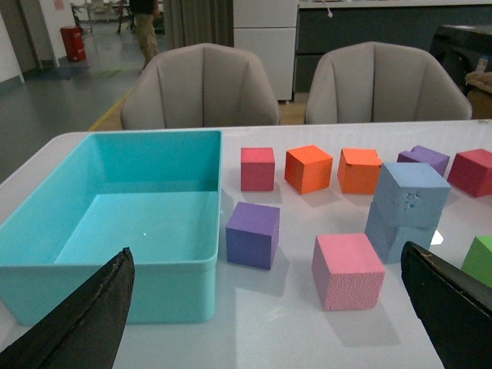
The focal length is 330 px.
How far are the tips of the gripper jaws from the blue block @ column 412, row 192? The blue block @ column 412, row 192 is 346 mm away.
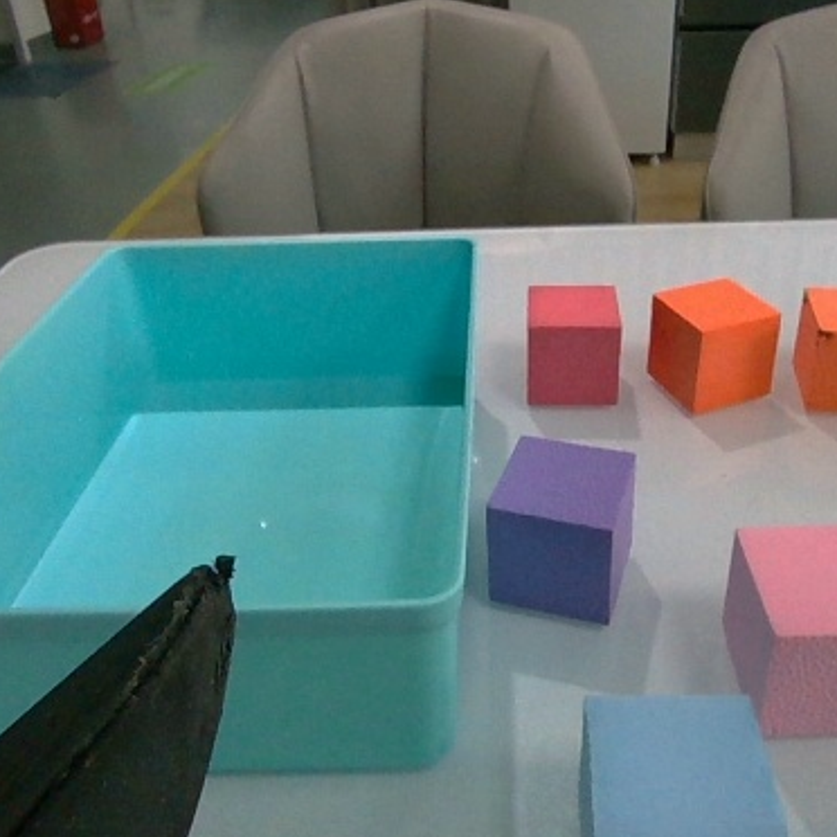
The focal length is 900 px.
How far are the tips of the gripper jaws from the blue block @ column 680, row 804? The blue block @ column 680, row 804 is 221 mm away.
